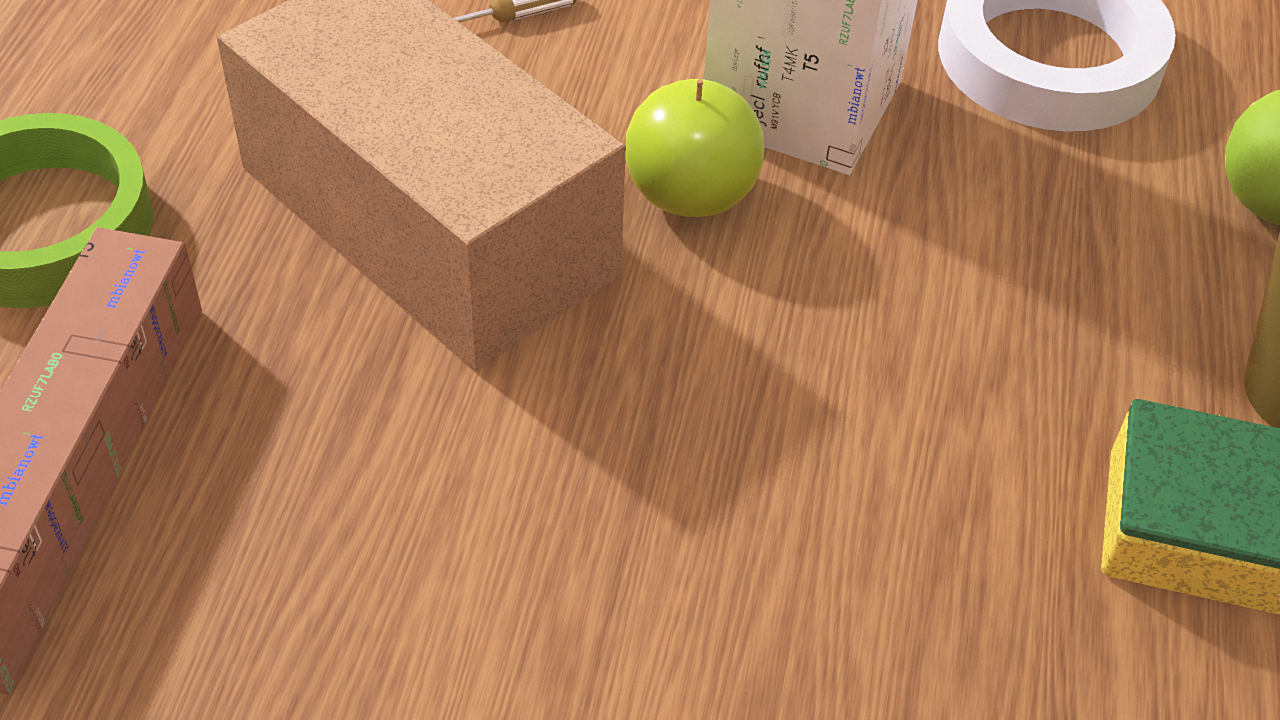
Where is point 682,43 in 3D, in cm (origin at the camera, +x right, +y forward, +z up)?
(2.1, 82.7, 15.7)

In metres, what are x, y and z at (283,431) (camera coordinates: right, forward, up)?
(-0.142, 0.663, -0.029)

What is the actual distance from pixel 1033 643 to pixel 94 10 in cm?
54.5

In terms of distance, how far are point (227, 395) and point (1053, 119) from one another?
1.322 ft

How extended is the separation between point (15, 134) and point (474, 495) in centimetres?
27.6

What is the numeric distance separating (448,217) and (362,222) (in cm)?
6.9

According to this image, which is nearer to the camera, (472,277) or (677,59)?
(472,277)

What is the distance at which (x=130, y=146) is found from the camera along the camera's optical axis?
0.731 metres

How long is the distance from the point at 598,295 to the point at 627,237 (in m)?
0.037

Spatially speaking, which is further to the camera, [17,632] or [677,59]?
[677,59]

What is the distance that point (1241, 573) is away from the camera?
0.609m

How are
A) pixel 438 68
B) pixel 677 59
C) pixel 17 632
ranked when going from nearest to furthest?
pixel 17 632 → pixel 438 68 → pixel 677 59

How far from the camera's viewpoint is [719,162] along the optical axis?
709mm

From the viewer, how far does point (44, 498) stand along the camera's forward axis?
1.926ft

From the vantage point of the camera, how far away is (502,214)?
0.638 meters

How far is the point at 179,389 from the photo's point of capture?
675mm

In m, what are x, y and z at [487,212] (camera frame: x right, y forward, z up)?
(-0.059, 0.638, 0.057)

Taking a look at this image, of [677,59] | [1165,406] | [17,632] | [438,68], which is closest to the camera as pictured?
[17,632]

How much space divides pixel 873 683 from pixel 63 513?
0.299 m

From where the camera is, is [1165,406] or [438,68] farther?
[438,68]

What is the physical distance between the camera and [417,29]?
70.7 centimetres

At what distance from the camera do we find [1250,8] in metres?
0.861

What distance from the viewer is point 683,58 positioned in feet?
2.690
